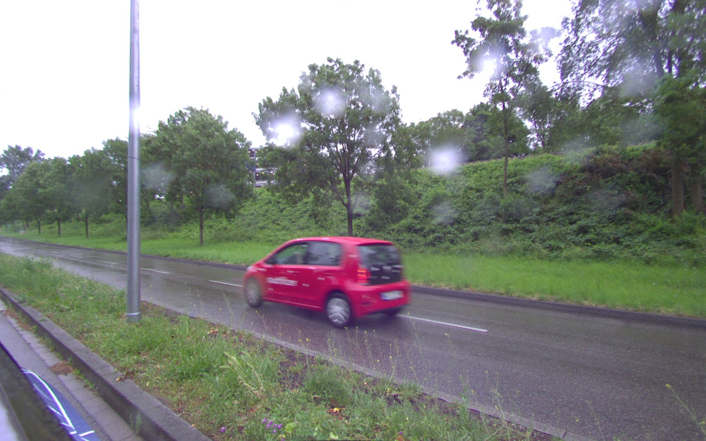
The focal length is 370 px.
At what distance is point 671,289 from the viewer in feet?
28.4

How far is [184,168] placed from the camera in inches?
950

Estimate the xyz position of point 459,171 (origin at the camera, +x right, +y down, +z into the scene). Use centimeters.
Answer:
(783, -326, 2558)

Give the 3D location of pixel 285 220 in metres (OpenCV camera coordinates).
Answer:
(-5.15, 0.07, 30.65)

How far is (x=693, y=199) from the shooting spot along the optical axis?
47.5ft

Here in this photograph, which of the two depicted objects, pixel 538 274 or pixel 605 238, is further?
pixel 605 238

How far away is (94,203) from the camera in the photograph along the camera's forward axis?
3355 cm

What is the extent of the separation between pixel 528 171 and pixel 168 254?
22.0m

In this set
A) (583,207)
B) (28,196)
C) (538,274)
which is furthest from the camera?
(28,196)

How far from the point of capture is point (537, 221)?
17.9 meters

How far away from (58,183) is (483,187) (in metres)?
48.9

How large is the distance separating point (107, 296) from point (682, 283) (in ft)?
43.6

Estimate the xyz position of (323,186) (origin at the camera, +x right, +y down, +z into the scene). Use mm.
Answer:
(-1238, -1621, 18421)

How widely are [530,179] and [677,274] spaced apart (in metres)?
11.3

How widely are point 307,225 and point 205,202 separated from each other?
7.36 metres

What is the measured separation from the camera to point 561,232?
15244 mm

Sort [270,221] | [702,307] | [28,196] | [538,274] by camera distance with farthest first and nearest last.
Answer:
[28,196] > [270,221] > [538,274] > [702,307]

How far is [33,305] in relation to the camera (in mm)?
6181

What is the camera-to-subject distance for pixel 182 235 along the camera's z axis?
3514 cm

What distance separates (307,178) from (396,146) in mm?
4369

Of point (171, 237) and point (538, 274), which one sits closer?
point (538, 274)

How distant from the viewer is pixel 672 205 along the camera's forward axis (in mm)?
14737

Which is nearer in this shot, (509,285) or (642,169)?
(509,285)
